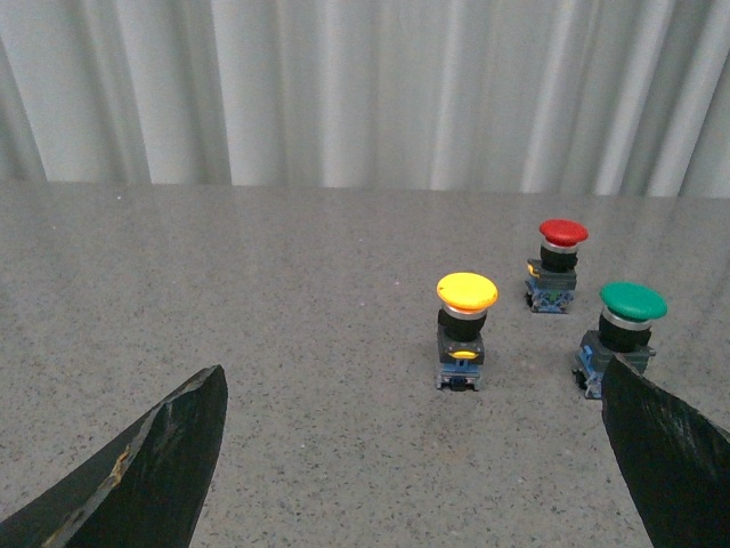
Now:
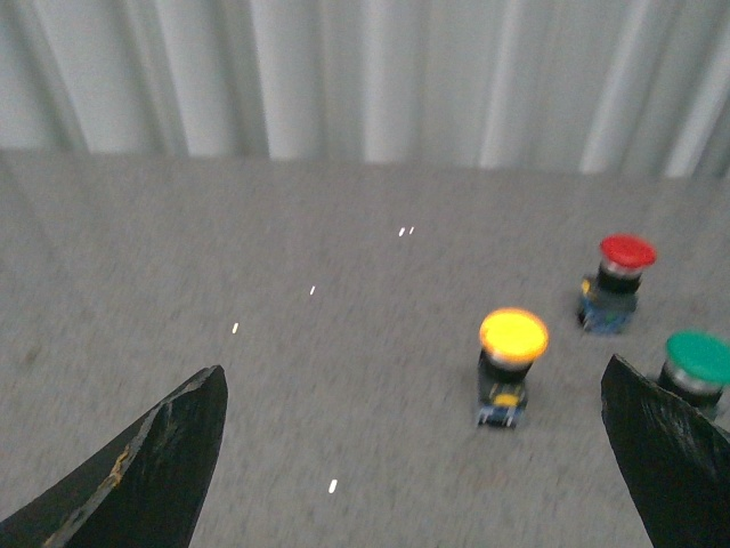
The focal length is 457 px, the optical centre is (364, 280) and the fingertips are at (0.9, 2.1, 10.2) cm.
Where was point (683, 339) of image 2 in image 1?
[615, 287]
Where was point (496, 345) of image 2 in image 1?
[451, 300]
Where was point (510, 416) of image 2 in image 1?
[469, 376]
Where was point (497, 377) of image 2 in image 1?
[455, 337]
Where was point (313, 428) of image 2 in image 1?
[280, 399]
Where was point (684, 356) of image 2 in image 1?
[618, 301]
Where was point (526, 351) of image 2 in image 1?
[479, 302]
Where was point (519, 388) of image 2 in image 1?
[475, 344]
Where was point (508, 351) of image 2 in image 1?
[462, 303]
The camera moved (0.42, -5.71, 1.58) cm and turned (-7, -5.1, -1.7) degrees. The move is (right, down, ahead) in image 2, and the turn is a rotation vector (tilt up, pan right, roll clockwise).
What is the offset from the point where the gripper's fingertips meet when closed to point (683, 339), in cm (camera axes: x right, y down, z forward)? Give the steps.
Same point in image 1: (615, 287)
Lens distortion: small
Without the rotation = (615, 287) rotated by (7, 5.1, 1.7) degrees = (673, 238)
Disparity in y = 238 - 339 = -101 px
Pixels from centre = 238 - 280 = -42 px
Depth = (focal length * move down - pixels from centre * move ahead) / disparity = (457 * (-5.71) - (-42) * 1.58) / (-101) = (-2609.47 - (-66.36)) / (-101) = -2543.11 / (-101) = 25.2 cm
Right of the camera ~ 17.9 cm
Down from the camera ~ 3.3 cm
From the fingertips = (right, down, depth) - fingertips = (17.9, 3.3, 25.2) - (0.9, 2.1, 10.2) = (17.0, 1.2, 15.0) cm
Would the fingertips close on that exact spot? no
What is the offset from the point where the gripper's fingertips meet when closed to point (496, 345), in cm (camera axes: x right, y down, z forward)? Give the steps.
Same point in image 1: (451, 300)
Lens distortion: small
Without the rotation = (451, 300) rotated by (7, 5.1, 1.7) degrees = (494, 247)
Disparity in y = 247 - 345 = -98 px
Pixels from centre = 247 - 280 = -33 px
Depth = (focal length * move down - pixels from centre * move ahead) / disparity = (457 * (-5.71) - (-33) * 1.58) / (-98) = (-2609.47 - (-52.14)) / (-98) = -2557.33 / (-98) = 26.1 cm
Right of the camera = (x - centre x) * depth / focal length = (496 - 364) * 26.1 / 457 = 7.5 cm
Down from the camera = (y - centre y) * depth / focal length = (345 - 280) * 26.1 / 457 = 3.7 cm
From the fingertips = (right, down, depth) - fingertips = (7.5, 3.7, 26.1) - (0.9, 2.1, 10.2) = (6.6, 1.6, 15.9) cm
Would the fingertips close on that exact spot? no
